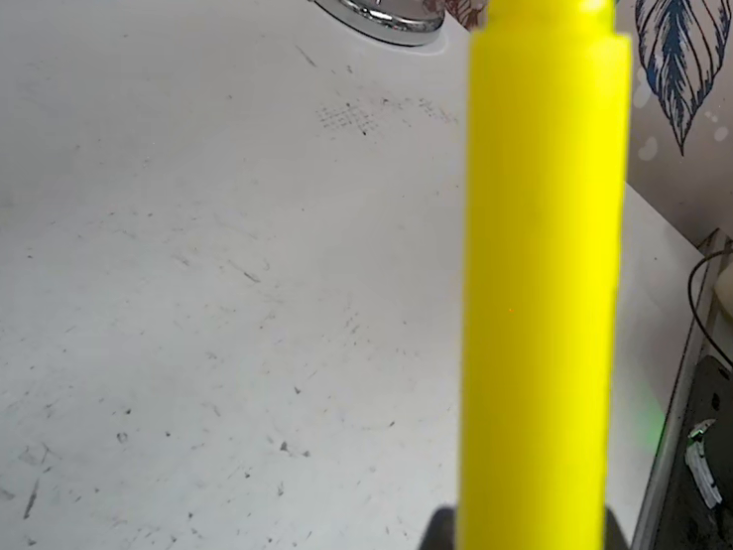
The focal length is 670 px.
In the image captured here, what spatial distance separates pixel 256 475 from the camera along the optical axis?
0.297 m

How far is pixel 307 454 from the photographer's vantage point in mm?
311

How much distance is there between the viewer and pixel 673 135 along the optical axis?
61.8 cm

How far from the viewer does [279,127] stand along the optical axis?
423 mm

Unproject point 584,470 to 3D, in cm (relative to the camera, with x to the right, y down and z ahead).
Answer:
(2.0, 1.6, 6.2)

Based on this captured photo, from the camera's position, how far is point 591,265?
0.185 feet

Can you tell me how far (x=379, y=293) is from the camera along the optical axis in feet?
1.246

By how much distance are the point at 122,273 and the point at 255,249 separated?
6.3cm

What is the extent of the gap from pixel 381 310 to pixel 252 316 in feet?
0.230

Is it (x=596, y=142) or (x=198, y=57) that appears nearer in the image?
(x=596, y=142)

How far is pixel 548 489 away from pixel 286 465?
0.252m

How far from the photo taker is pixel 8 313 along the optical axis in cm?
29.4

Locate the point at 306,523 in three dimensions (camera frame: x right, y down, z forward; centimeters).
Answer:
(-1.9, 8.8, 29.5)

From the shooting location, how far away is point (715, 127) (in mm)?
589

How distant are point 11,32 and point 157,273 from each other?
150 mm

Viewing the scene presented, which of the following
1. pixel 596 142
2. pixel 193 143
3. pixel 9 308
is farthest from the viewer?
pixel 193 143

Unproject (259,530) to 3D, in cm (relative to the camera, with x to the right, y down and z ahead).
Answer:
(-3.5, 8.7, 28.6)

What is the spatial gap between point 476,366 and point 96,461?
24.2 centimetres

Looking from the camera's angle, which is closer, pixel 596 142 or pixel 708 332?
pixel 596 142

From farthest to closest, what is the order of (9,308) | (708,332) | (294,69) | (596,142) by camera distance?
(708,332) → (294,69) → (9,308) → (596,142)

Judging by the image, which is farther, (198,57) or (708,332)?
(708,332)

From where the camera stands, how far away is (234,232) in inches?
14.20
